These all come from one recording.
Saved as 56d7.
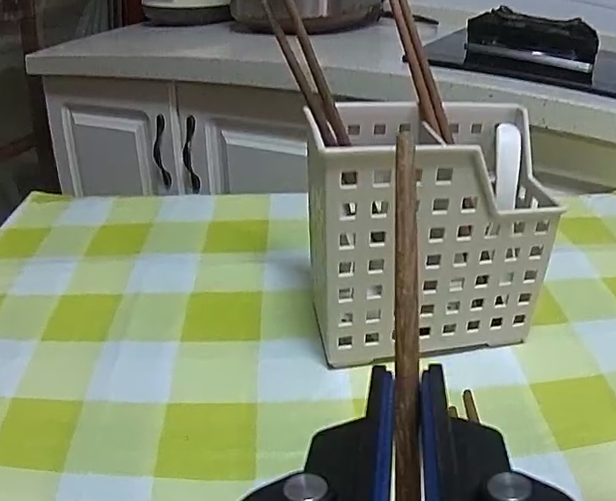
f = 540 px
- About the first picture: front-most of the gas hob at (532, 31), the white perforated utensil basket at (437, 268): The white perforated utensil basket
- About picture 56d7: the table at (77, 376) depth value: 0.339 m
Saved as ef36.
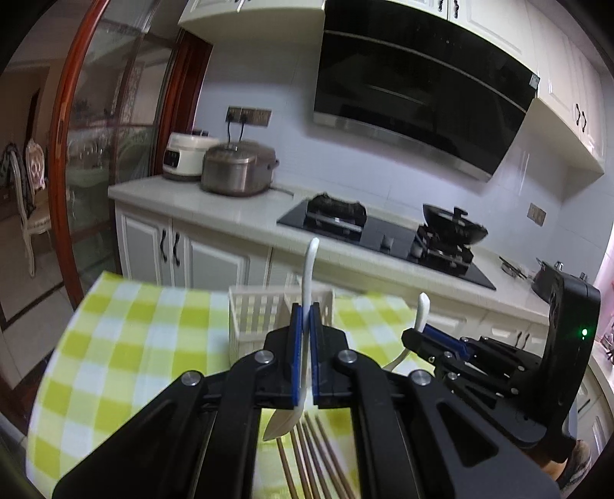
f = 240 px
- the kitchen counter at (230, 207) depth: 0.773 m
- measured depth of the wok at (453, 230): 0.730 m
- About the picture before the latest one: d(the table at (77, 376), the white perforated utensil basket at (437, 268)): 0.247 m
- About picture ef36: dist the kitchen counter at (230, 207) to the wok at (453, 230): 0.794 m
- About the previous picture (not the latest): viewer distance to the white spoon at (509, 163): 0.339 m
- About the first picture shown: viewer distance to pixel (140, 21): 1.324 m
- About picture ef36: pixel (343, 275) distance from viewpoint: 0.668 m
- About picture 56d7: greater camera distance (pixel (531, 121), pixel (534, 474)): Pixel (531, 121)
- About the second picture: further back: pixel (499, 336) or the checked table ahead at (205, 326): Pixel (499, 336)
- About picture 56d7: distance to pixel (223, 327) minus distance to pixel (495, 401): 0.070 m
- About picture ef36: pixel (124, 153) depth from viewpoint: 0.893 m
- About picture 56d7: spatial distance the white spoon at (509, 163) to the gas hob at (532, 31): 0.563 m
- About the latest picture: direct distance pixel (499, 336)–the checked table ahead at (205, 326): 0.976 m
